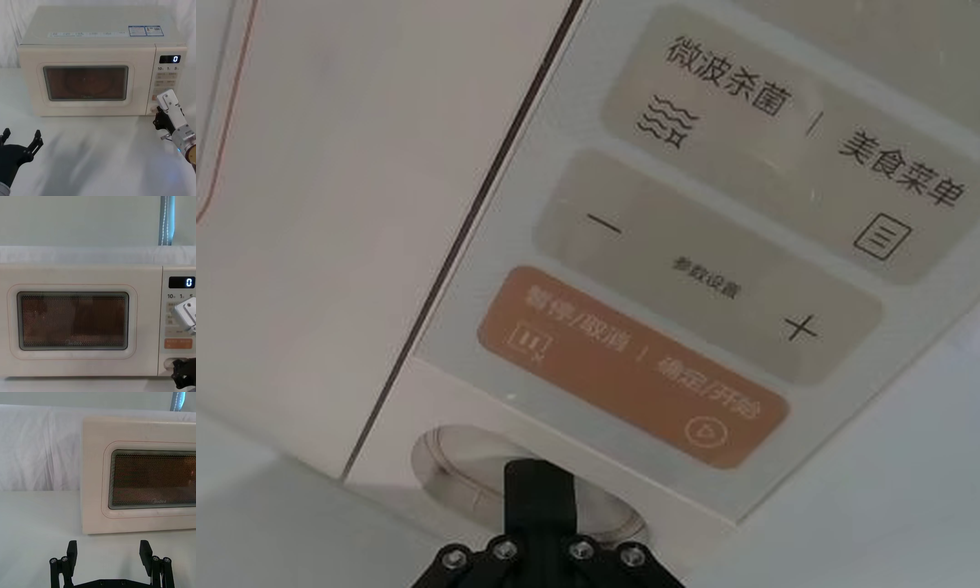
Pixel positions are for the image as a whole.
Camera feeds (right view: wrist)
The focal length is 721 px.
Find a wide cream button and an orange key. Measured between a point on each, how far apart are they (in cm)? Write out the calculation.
Wide cream button: at (450, 450), depth ~ 16.4 cm
Orange key: at (629, 368), depth ~ 13.9 cm
Gap across the image ~ 4.3 cm
Depth gap = 16.4 - 13.9 = 2.5 cm
Distance = sqrt(gap across the image**2 + depth gap**2) = sqrt(4.3**2 + 2.5**2) = 5.0 cm
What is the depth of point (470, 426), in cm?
15.8
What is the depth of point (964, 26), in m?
0.097
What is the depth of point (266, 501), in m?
0.182
